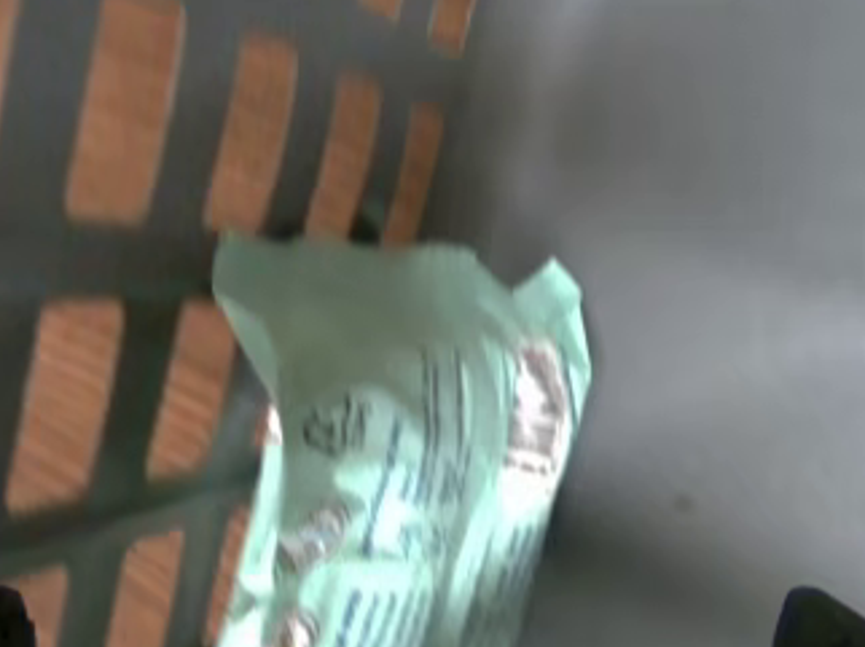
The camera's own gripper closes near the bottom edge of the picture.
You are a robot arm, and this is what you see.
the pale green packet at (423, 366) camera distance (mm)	136
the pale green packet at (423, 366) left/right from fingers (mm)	6 to the right
